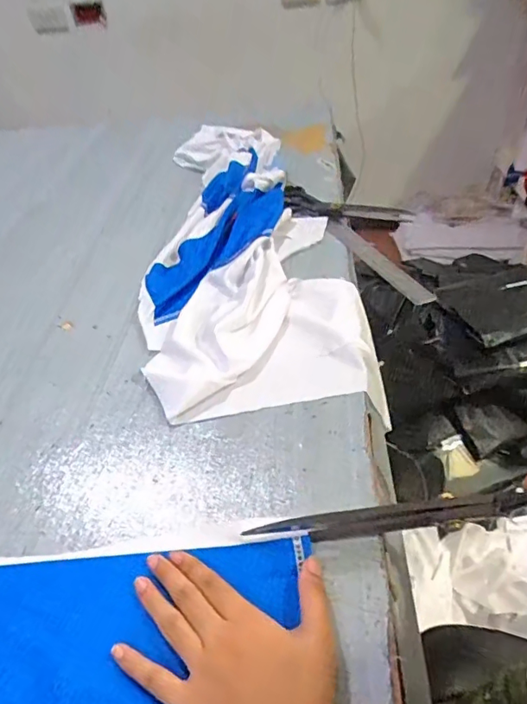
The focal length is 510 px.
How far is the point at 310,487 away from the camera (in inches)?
16.14

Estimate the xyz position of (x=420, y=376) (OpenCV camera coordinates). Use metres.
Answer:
(0.302, 0.047, 0.982)

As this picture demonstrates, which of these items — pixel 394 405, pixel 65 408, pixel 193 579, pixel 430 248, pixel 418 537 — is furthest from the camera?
pixel 430 248

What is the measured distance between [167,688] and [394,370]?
2.575 ft

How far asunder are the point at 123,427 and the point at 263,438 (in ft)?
0.449

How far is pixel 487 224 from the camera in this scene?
1743mm

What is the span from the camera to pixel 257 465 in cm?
43.3

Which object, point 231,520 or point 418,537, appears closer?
point 231,520

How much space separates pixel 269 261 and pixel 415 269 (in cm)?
73.5

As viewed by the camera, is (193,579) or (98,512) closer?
(193,579)

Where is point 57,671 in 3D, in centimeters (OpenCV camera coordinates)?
(-13.0, 20.1, 32.1)

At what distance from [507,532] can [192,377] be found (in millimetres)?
738

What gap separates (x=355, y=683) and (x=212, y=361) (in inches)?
12.27

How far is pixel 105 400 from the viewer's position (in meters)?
0.515

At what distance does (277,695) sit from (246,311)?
0.385 meters

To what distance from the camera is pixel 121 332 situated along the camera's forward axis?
595 millimetres

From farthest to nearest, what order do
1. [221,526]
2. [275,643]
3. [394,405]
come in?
1. [394,405]
2. [221,526]
3. [275,643]

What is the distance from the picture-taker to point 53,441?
0.478 metres

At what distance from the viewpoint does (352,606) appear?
33.9 centimetres

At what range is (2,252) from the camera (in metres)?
0.817

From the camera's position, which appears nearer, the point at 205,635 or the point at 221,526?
the point at 205,635

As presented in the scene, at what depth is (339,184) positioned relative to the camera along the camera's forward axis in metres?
0.912

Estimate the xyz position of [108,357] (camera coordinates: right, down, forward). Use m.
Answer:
(-0.171, 0.006, 0.562)
